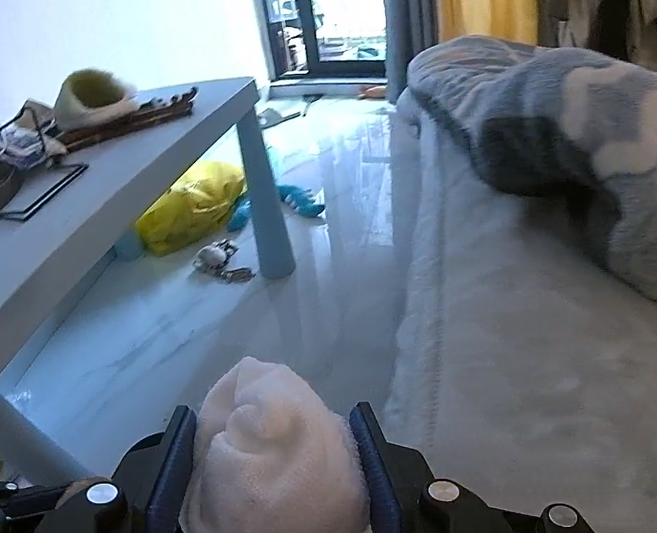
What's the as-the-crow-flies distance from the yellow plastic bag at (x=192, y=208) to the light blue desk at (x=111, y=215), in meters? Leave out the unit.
0.691
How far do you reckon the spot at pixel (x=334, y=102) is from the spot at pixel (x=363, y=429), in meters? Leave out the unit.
2.053
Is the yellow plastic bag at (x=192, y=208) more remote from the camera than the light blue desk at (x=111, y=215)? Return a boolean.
True
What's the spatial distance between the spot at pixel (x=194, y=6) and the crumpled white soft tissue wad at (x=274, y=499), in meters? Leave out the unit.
1.744
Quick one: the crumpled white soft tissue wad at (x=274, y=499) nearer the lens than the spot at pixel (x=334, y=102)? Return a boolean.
True
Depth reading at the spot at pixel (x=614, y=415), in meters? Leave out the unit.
0.175
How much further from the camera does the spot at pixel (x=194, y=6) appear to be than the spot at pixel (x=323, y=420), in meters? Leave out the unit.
1.260
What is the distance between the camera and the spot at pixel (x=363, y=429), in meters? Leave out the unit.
0.098
